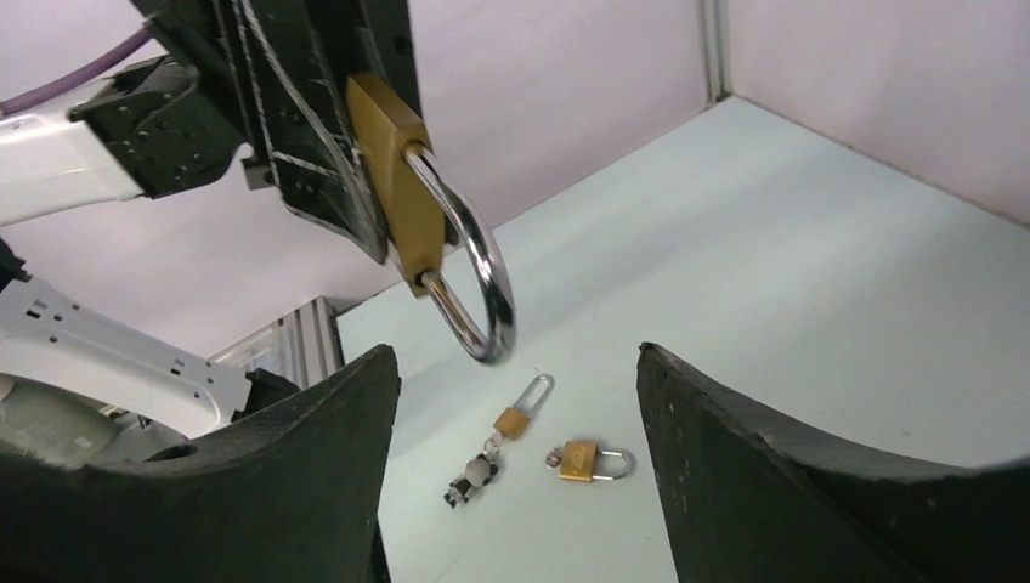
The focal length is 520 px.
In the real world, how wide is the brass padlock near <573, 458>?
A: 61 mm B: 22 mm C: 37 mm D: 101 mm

C

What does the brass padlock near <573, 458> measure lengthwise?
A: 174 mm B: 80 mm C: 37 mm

B

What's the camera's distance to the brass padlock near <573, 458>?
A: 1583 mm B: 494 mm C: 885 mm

B

